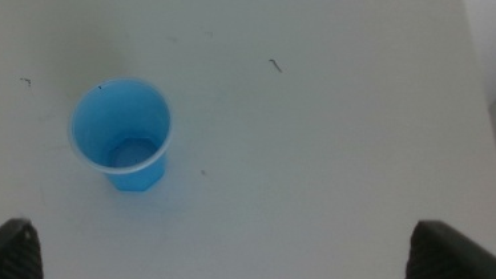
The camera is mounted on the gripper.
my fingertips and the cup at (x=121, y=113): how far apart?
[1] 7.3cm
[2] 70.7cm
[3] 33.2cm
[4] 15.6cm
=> [3]
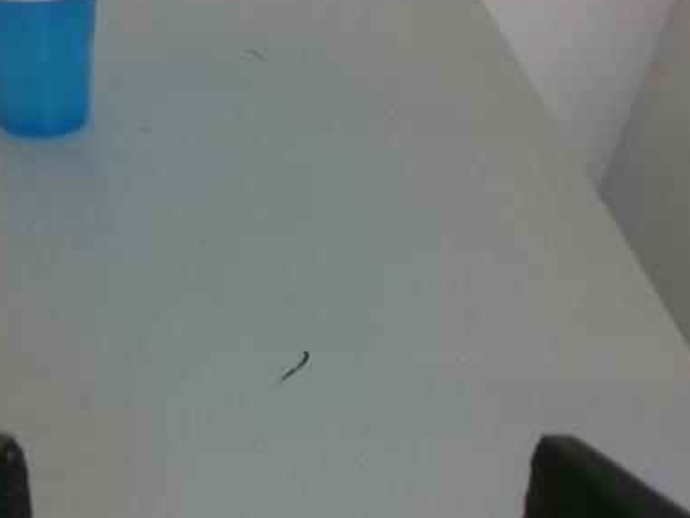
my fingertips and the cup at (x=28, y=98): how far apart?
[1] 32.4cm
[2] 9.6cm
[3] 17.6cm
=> [1]
